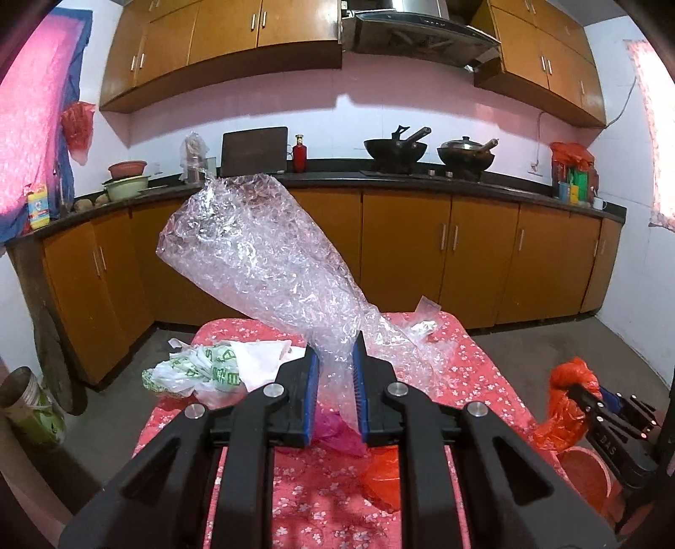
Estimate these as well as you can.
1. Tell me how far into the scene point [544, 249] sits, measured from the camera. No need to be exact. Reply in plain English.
Depth: 1045mm.
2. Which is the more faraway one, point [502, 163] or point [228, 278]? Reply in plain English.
Point [502, 163].
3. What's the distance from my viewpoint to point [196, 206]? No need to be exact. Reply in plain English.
Estimated at 109mm.
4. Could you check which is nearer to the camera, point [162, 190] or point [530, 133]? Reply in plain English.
Point [162, 190] is closest.
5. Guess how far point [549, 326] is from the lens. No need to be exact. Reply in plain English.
Approximately 1243mm.
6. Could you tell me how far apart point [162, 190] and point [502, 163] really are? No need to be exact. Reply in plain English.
~2060mm
